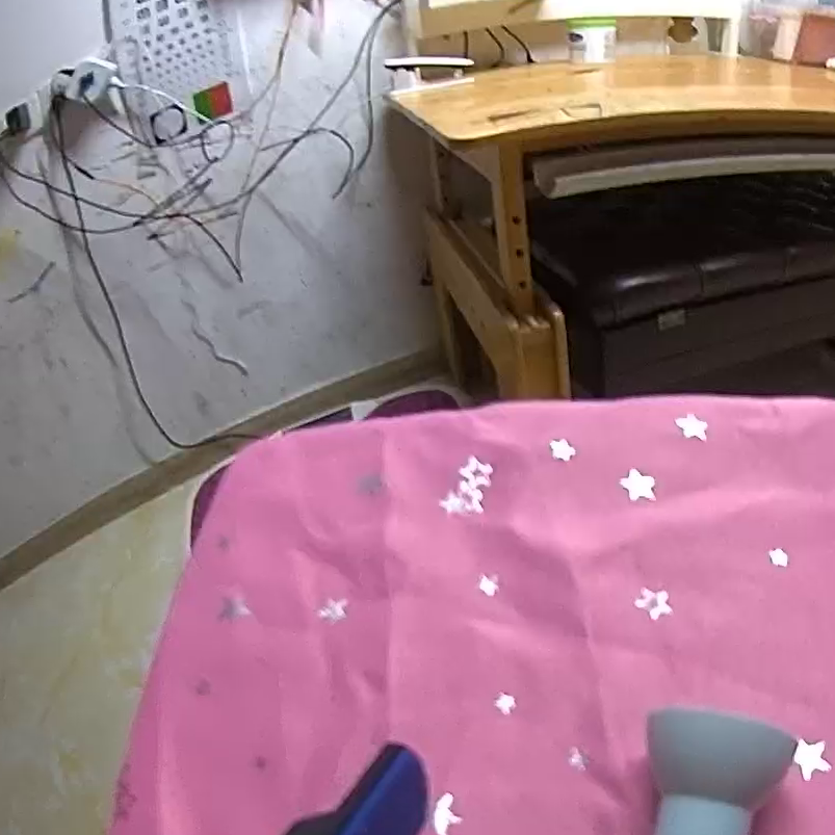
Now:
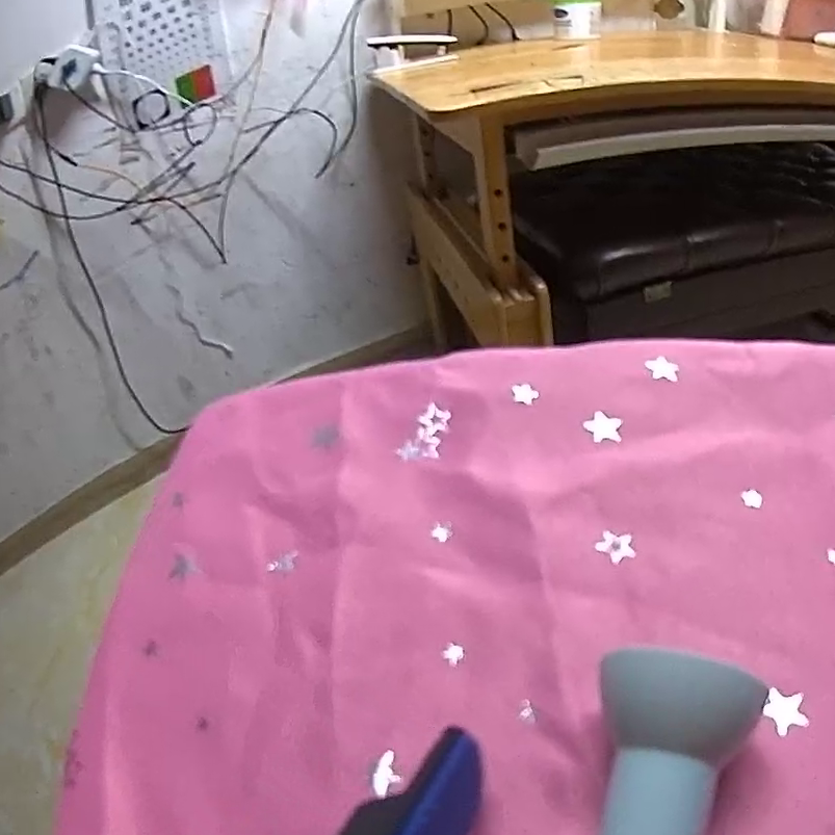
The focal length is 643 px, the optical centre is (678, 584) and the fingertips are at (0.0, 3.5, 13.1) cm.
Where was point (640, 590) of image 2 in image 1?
[676, 644]
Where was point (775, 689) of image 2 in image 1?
[801, 740]
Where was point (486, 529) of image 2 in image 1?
[530, 583]
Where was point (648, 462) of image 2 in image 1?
[682, 520]
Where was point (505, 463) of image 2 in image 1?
[545, 518]
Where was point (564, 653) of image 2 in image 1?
[608, 704]
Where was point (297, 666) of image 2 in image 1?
[353, 709]
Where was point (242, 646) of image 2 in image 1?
[295, 688]
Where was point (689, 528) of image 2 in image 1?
[722, 585]
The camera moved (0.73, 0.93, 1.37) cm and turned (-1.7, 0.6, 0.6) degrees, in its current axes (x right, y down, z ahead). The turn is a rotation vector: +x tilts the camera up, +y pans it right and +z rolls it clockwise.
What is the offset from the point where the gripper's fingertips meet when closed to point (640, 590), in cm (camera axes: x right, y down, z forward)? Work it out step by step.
In image 1: (676, 644)
Lens distortion: small
With the camera's turn undone = (676, 644) rotated by (1.7, -0.6, -0.6) degrees = (670, 625)
Parallax in y = 625 - 590 = 35 px
Pixels from centre = 625 - 584 = 41 px
Depth = (focal length · move down - pixels from centre · move ahead) / parallax = (643 · 0.93 - 41 · 1.37) / 35 = (597.99 - 56.17) / 35 = 541.82 / 35 = 15.5 cm
Right of the camera = (x - centre x) · depth / focal length = (640 - 678) · 15.5 / 643 = -0.9 cm
Down from the camera = (y - centre y) · depth / focal length = (590 - 584) · 15.5 / 643 = 0.1 cm
Offset = (right, down, depth) - fingertips = (-0.9, 0.1, 15.5) - (0.0, 3.5, 13.1) = (-0.9, -3.4, 2.4) cm
Between the fingers? no
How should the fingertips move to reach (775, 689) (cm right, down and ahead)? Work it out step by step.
In image 1: (801, 740)
Lens distortion: too large to triangulate
Depth ≈ 14.2 cm
Right of the camera = (x - centre x) · depth / focal length = (775 - 678) · 14.2 / 643 = 2.1 cm
Down from the camera = (y - centre y) · depth / focal length = (689 - 584) · 14.2 / 643 = 2.3 cm
Offset = (right, down, depth) - fingertips = (2.1, 2.3, 14.2) - (0.0, 3.5, 13.1) = (2.1, -1.2, 1.1) cm
Between the fingers? maybe
